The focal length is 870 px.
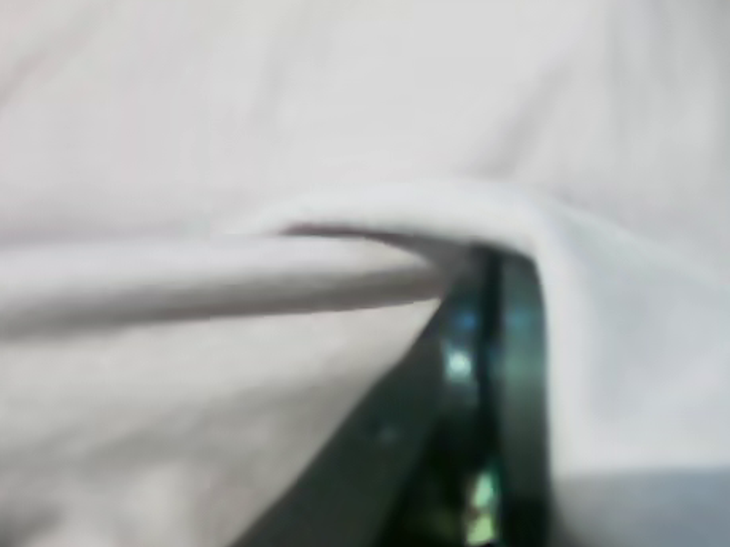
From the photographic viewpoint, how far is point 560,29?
175 mm

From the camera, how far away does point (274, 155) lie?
202mm

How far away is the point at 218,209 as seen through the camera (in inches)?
8.07

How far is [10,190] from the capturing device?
0.730 ft

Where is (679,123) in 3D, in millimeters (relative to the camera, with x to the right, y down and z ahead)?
(60, -30, 163)

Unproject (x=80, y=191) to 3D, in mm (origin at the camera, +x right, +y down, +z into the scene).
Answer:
(-58, -17, 216)

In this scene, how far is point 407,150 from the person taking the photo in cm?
18.8

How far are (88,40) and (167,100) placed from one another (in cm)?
2.3

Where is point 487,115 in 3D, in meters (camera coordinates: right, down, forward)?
(0.025, -0.032, 0.180)

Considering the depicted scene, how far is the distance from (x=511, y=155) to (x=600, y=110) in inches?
0.78

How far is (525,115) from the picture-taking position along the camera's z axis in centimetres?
17.5

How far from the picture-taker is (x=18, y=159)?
223 mm

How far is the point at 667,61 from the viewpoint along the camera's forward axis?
16.5 cm

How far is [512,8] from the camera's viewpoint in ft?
0.60
